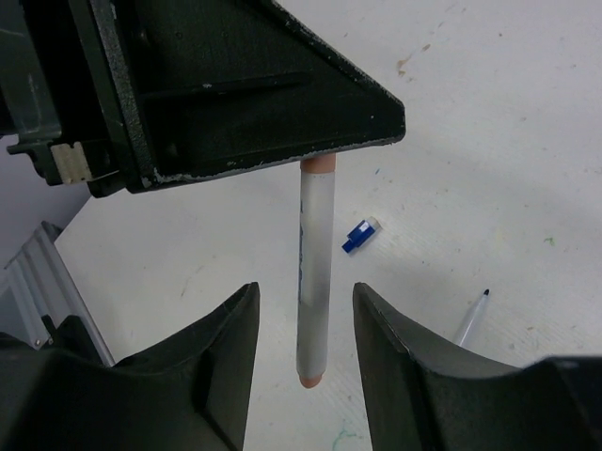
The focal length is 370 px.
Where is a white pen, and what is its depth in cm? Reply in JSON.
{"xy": [316, 169], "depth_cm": 12.5}
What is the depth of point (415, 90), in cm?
37.8
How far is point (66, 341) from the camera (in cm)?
44.2
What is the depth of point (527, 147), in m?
0.312
